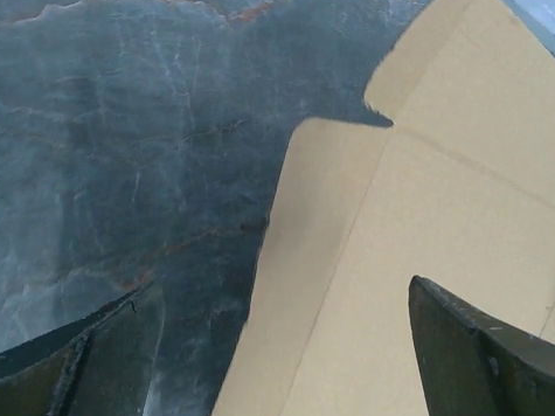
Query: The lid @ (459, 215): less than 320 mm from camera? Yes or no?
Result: yes
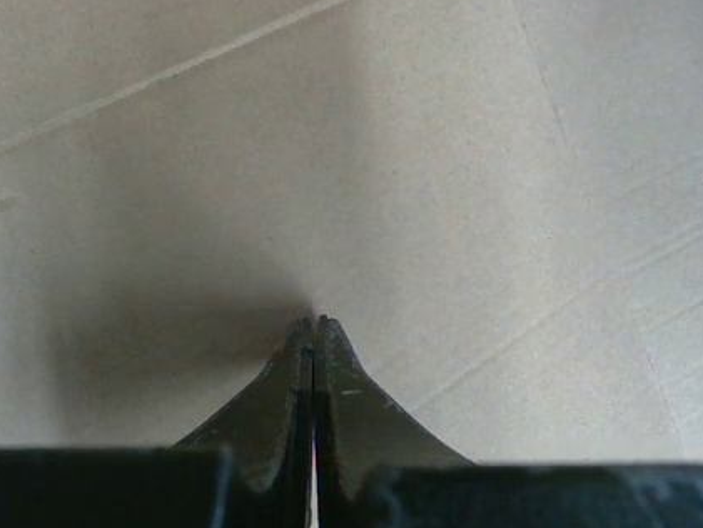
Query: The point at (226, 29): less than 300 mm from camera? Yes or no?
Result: yes
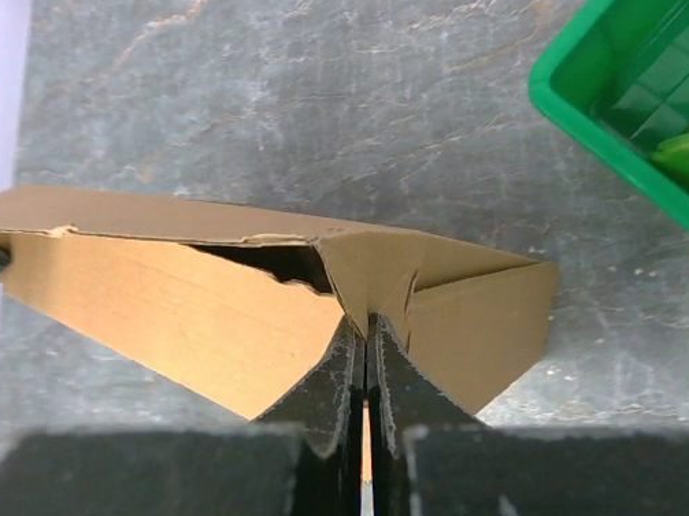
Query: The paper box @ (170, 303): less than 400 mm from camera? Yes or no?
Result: yes
